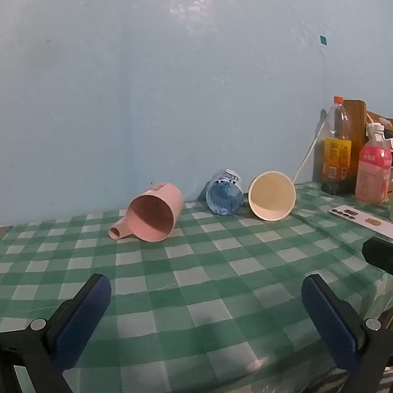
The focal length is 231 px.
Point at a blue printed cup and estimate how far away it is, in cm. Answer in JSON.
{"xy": [224, 192], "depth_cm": 42.4}
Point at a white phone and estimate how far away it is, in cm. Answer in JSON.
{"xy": [366, 222], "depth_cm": 36.6}
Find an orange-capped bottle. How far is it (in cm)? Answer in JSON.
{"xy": [338, 150], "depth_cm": 54.9}
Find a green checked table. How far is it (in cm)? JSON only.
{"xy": [192, 285], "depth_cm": 24.2}
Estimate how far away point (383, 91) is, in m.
0.684
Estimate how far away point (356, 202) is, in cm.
46.7
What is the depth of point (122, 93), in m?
0.402
